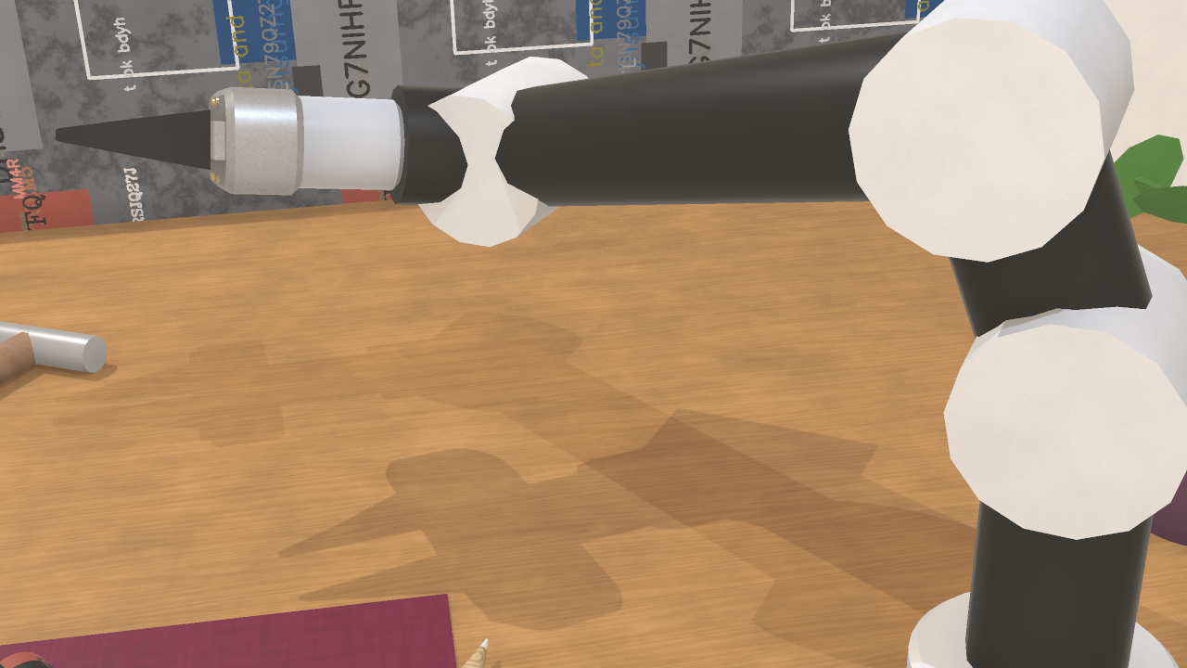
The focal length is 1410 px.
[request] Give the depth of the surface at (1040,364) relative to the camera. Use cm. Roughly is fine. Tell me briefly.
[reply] 53 cm, roughly.
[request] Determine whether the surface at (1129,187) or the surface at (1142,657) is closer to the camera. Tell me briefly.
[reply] The surface at (1142,657) is nearer.
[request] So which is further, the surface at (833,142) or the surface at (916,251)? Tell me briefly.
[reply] It would be the surface at (916,251).
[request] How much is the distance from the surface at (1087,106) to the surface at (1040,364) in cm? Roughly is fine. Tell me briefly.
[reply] Approximately 10 cm.
